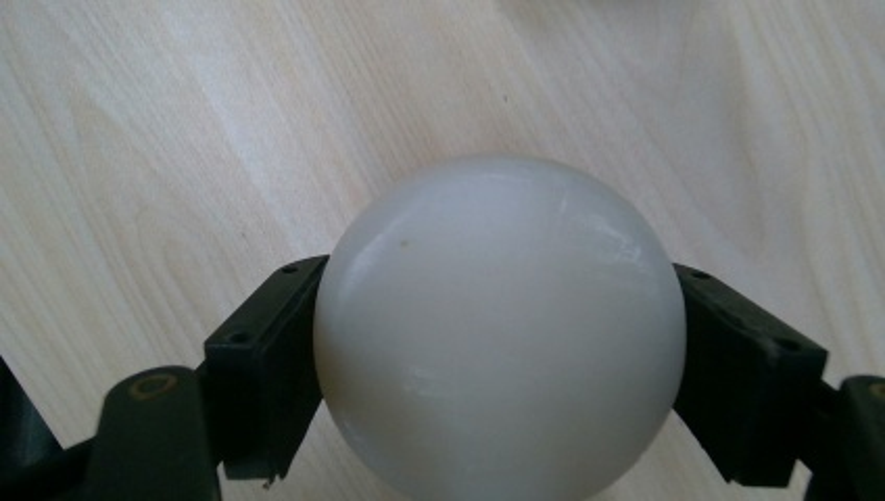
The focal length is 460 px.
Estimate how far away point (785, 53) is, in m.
0.138
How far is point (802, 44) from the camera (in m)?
0.137
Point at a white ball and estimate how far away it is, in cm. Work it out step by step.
Pixel: (499, 337)
Opposite edges: (316, 328), (683, 328)
Size in the image = 683 − 316 = 367 px
Actual size ≈ 6.2 cm
Distance from the camera = focal length × actual size / size in the image = 460 × 6.2 / 367 = 7.8 cm
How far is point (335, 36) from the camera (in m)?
0.139
